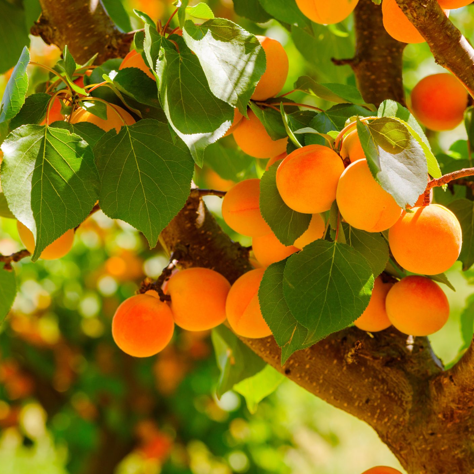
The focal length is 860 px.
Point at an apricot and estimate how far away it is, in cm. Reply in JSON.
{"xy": [426, 240], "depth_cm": 54.9}
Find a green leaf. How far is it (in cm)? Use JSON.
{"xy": [48, 181], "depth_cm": 54.3}
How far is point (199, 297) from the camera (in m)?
0.660
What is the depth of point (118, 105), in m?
0.610
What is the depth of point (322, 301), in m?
0.546
